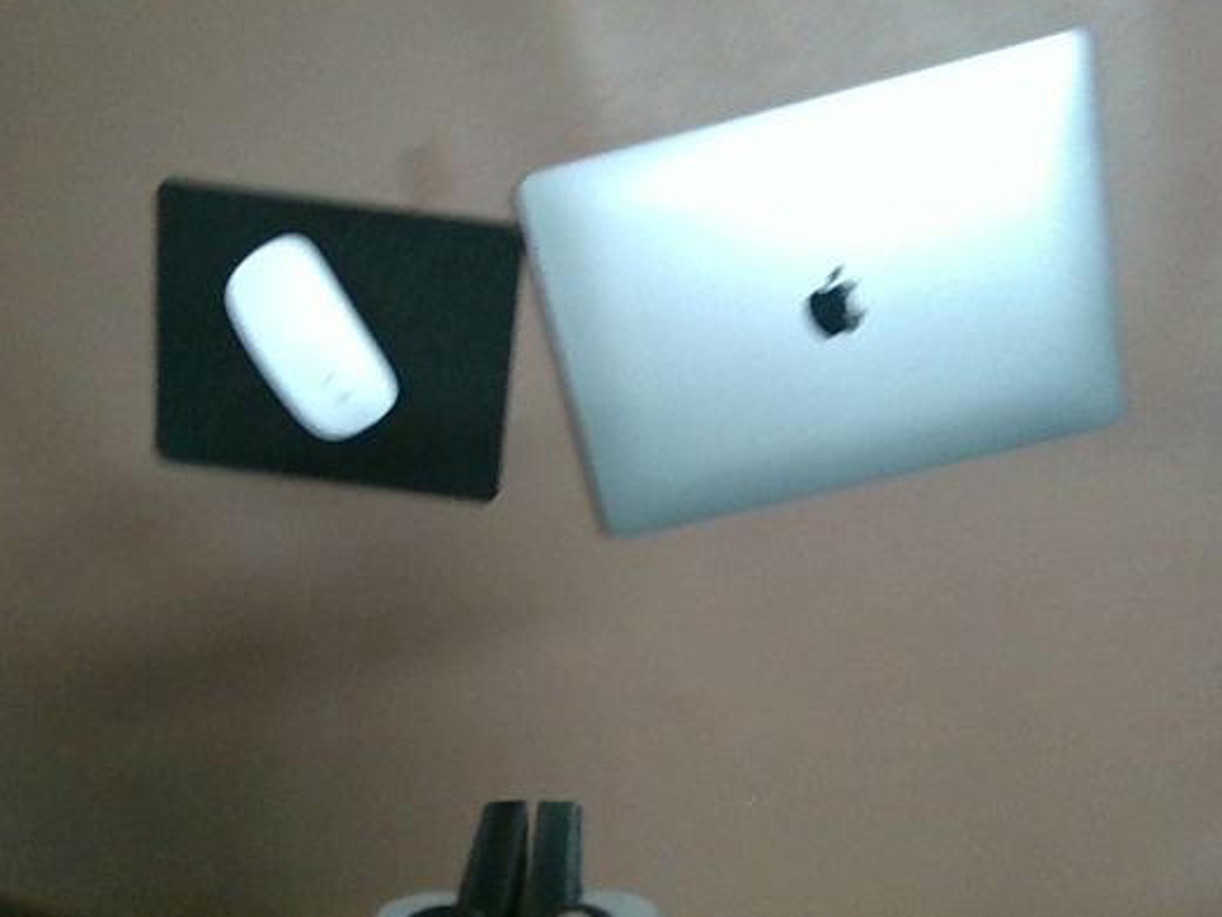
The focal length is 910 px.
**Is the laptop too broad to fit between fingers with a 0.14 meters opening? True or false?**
True

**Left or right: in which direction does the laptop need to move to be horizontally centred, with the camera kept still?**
Left

